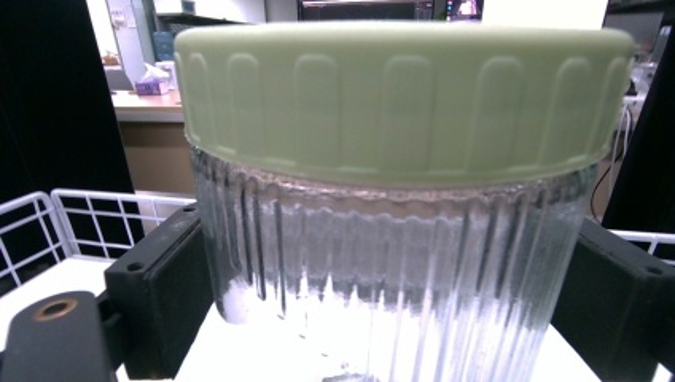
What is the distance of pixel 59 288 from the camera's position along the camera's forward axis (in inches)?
9.01

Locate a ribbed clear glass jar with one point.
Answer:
(382, 279)

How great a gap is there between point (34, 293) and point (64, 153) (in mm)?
1154

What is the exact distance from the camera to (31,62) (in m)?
1.03

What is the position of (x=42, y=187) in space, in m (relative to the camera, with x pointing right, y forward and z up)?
(-0.997, 1.161, 0.012)

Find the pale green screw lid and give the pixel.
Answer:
(398, 96)

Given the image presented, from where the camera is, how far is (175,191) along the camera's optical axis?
65.14 inches

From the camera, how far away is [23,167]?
1.12 metres

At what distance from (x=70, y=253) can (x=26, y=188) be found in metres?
1.21

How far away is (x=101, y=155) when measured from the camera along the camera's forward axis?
112.9 centimetres

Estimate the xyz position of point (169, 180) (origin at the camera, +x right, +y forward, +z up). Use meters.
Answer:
(-0.793, 1.635, 0.048)

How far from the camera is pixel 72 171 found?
1.14 metres

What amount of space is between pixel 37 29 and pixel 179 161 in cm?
70.9

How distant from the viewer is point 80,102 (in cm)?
106.5

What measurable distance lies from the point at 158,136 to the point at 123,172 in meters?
0.46

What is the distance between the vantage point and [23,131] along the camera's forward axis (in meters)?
1.10
